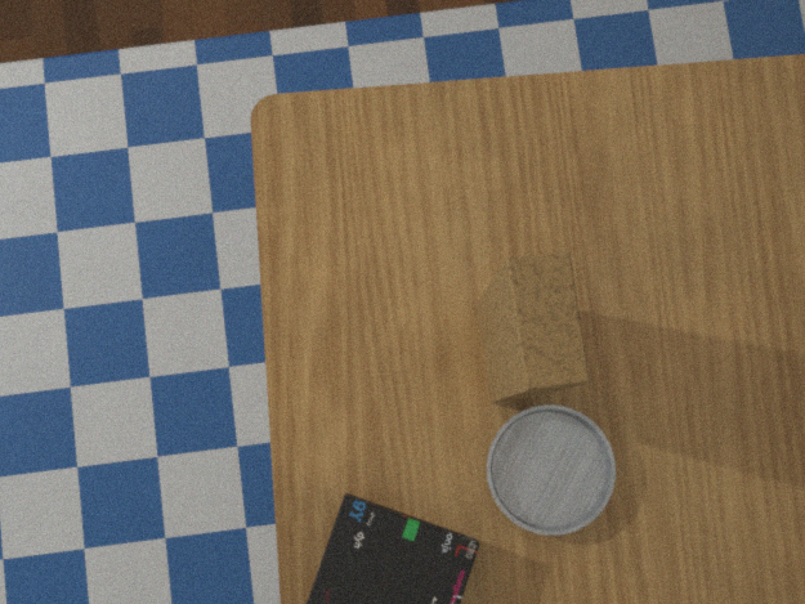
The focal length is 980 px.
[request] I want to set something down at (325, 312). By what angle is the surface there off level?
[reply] 0°
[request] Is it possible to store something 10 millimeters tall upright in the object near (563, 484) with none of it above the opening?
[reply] Nope
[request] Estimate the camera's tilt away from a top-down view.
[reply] 8°
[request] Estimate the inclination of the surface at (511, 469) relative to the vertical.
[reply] 90°
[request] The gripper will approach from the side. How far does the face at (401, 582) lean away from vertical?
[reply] 90°
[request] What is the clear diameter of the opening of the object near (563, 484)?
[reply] 57 millimeters
